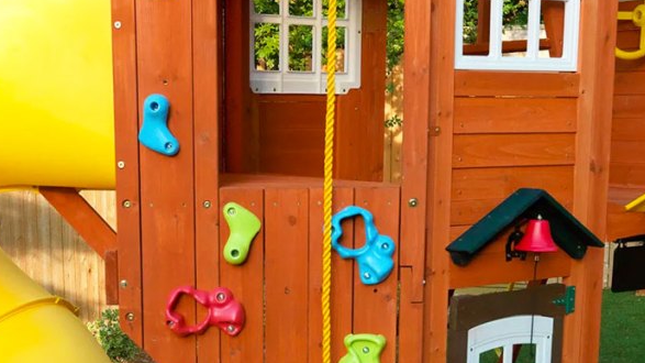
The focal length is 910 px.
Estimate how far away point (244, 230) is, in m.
3.02
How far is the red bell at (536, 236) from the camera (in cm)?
316.4
